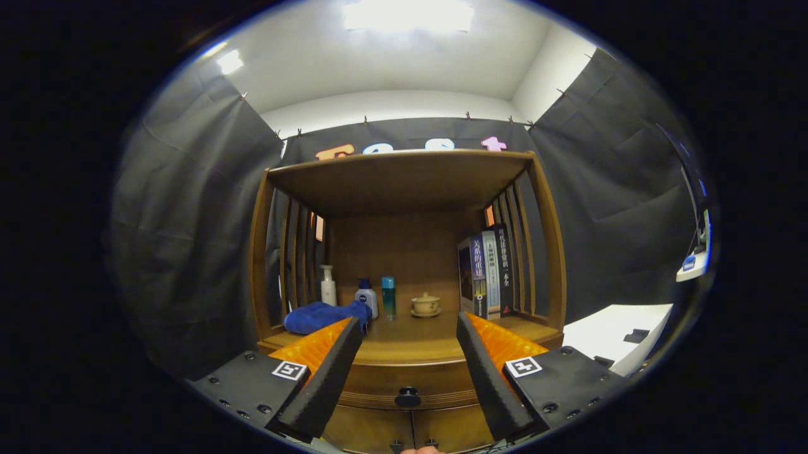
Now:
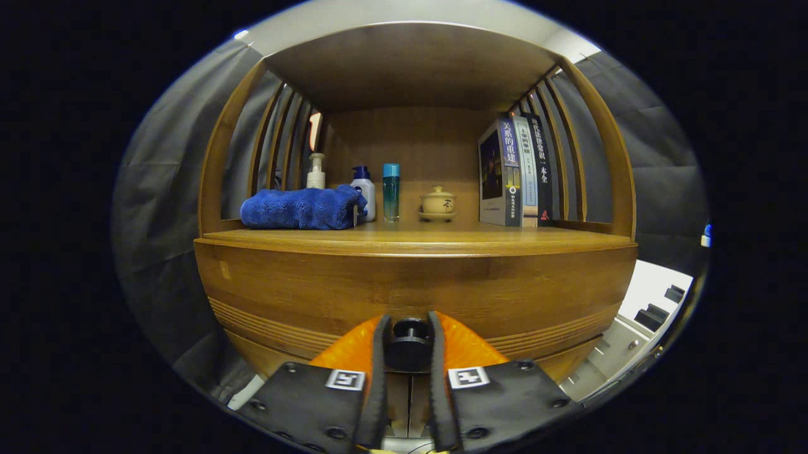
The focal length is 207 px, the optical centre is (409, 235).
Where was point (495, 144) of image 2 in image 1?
[468, 258]
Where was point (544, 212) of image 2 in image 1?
[506, 307]
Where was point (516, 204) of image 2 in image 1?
[482, 306]
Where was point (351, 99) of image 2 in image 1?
[349, 210]
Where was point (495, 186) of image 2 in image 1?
[468, 291]
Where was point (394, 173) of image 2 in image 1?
[390, 285]
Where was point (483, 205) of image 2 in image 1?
[462, 301]
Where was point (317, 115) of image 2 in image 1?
[320, 220]
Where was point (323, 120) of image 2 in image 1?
[326, 225]
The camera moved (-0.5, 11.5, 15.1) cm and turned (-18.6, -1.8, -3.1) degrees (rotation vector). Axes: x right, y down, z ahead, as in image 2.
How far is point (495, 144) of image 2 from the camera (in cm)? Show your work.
In image 1: (468, 258)
Lens distortion: too large to triangulate
Estimated depth: about 35.4 cm
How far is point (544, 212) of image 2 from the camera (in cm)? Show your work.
In image 1: (506, 307)
Lens distortion: too large to triangulate
Estimated depth: about 32.0 cm
